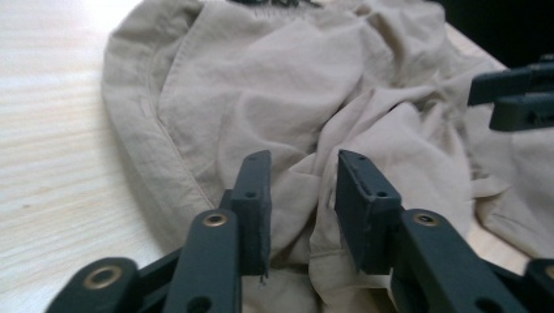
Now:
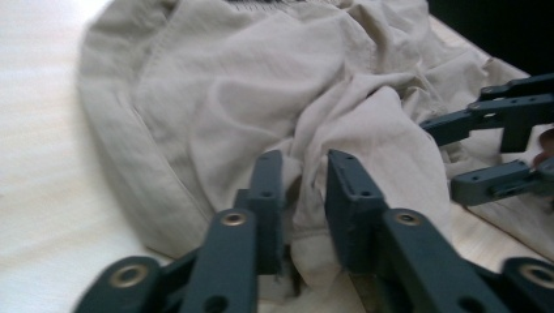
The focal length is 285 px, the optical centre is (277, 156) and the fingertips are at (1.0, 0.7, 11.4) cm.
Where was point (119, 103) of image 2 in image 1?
[143, 113]
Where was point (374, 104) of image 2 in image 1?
[392, 122]
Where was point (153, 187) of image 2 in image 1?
[180, 203]
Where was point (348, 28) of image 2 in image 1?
[367, 37]
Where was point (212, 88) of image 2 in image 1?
[236, 101]
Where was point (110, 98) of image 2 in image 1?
[134, 107]
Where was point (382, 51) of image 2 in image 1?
[399, 61]
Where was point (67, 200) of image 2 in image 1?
[91, 211]
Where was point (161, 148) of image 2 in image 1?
[186, 162]
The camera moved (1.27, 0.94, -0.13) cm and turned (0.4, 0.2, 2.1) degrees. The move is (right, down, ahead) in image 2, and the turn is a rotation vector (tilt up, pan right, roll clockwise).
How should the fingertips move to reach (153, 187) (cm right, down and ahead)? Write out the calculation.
Match in image 1: (180, 203)
Lens distortion: small
Corrected for the turn = (180, 203) rotated by (-0.4, -0.2, -2.1) degrees = (181, 209)
Shift in x = 181 - 153 = 28 px
Pixels from centre = 181 - 277 = -96 px
Depth = (focal length · move right - pixels from centre · move ahead) / shift = (285 · 1.27 - (-96) · (-0.13)) / 28 = (361.95 - 12.48) / 28 = 349.47 / 28 = 12.5 cm
Right of the camera = (x - centre x) · depth / focal length = (153 - 277) · 12.5 / 285 = -5.4 cm
Down from the camera = (y - centre y) · depth / focal length = (187 - 156) · 12.5 / 285 = 1.4 cm
From the fingertips = (right, down, depth) - fingertips = (-5.4, 1.4, 12.5) - (1.0, 0.7, 11.4) = (-6.4, 0.7, 1.1) cm
Is that point where the fingertips would close? no
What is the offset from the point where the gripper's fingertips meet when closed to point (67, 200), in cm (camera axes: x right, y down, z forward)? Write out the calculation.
Match in image 1: (91, 211)
Lens distortion: small
Corrected for the turn = (91, 211) rotated by (-0.4, -0.2, -2.1) degrees = (91, 220)
Shift in x = 91 - 67 = 24 px
Pixels from centre = 91 - 277 = -186 px
Depth = (focal length · move right - pixels from centre · move ahead) / shift = (285 · 1.27 - (-186) · (-0.13)) / 24 = (361.95 - 24.18) / 24 = 337.77 / 24 = 14.1 cm
Right of the camera = (x - centre x) · depth / focal length = (67 - 277) · 14.1 / 285 = -10.4 cm
Down from the camera = (y - centre y) · depth / focal length = (200 - 156) · 14.1 / 285 = 2.2 cm
From the fingertips = (right, down, depth) - fingertips = (-10.4, 2.2, 14.1) - (1.0, 0.7, 11.4) = (-11.4, 1.5, 2.7) cm
Is that point where the fingertips would close? no
